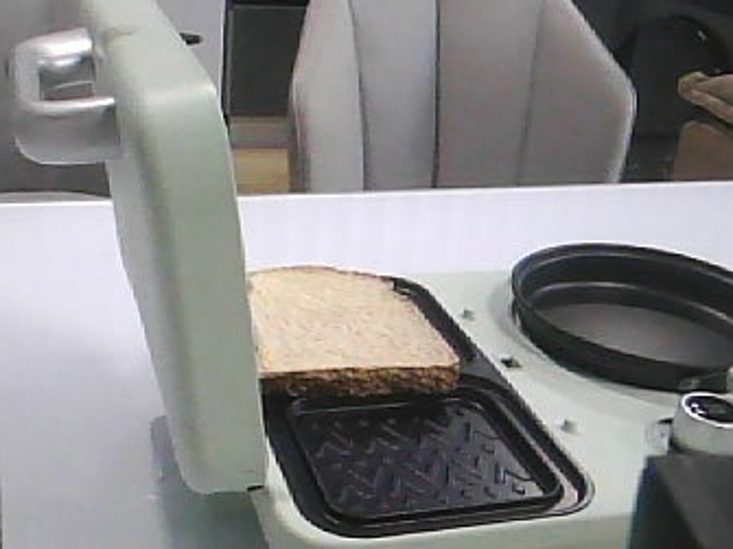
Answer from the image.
- Is the point at (368, 466) more than 30 cm from where the picture was taken? True or false?
- true
- Is the point at (646, 484) more than 14 cm from where the picture was taken? True or false?
- false
- Is the point at (322, 329) more than 70 cm from where the picture was taken? True or false?
- false
- Is the point at (187, 114) more than 20 cm from where the picture was taken? True or false?
- true
- Is the point at (456, 154) more than 200 cm from where the picture was taken? True or false?
- false
